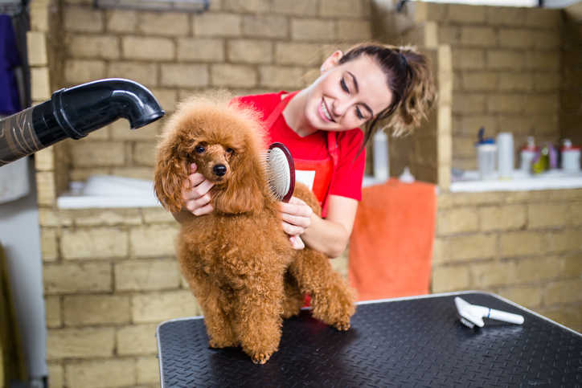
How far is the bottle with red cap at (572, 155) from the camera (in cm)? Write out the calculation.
Edge pixels: (569, 139), (569, 172)
Real size ≈ 21.1 cm
Size in pixels = 172 − 139 = 33 px
Focal length ≈ 450 px
Depth = focal length × real size ÷ size in pixels = 450 × 21.1 ÷ 33 = 287.7 cm
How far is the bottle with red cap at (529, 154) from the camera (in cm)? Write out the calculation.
Edge pixels: (533, 137), (522, 171)
Real size ≈ 23.8 cm
Size in pixels = √((533 − 522)² + (171 − 137)²) = 36 px
Depth = focal length × real size ÷ size in pixels = 450 × 23.8 ÷ 36 = 297.5 cm
